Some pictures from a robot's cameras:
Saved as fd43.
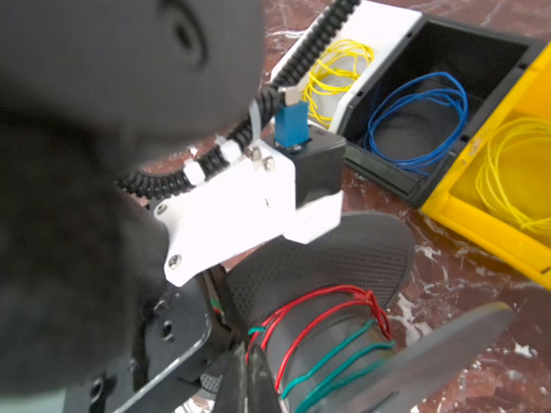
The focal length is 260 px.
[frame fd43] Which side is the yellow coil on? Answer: right
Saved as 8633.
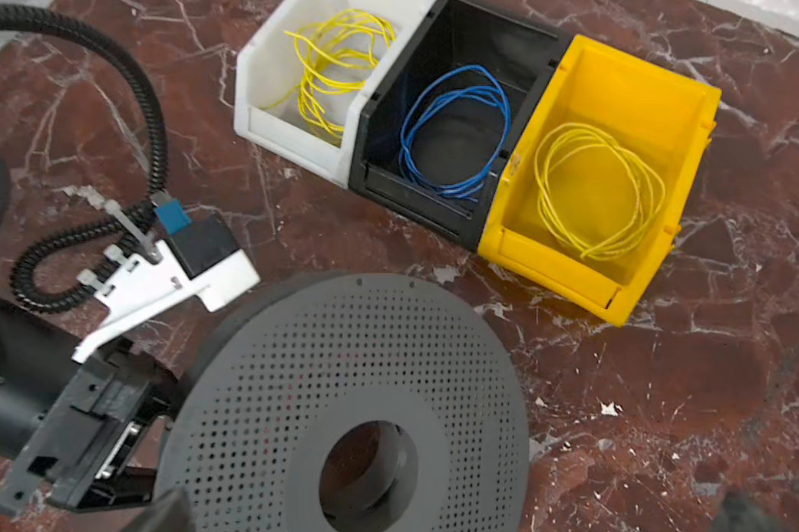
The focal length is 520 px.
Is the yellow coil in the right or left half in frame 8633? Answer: right
